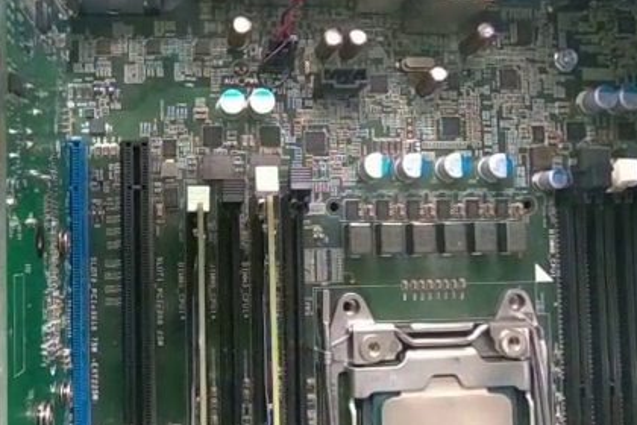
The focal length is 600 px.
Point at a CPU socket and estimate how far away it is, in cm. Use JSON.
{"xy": [445, 421], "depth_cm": 18.8}
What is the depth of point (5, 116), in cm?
11.8
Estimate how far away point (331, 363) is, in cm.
19.1
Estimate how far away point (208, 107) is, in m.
0.194
